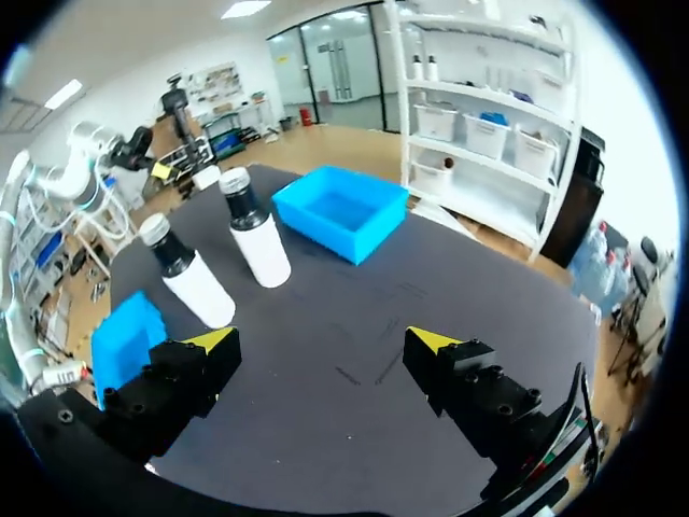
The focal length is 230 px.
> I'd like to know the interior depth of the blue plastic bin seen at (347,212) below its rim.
2.7 inches
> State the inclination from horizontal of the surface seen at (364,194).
83°
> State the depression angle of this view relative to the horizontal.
47°
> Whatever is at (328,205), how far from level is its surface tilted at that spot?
3°
